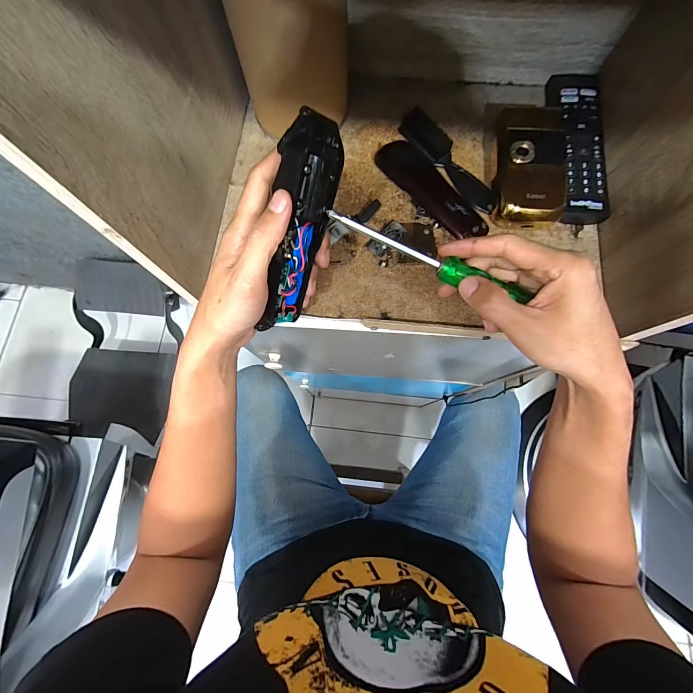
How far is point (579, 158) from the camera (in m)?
0.327
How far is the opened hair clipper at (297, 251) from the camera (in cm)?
26.6
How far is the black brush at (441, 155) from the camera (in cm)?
34.7
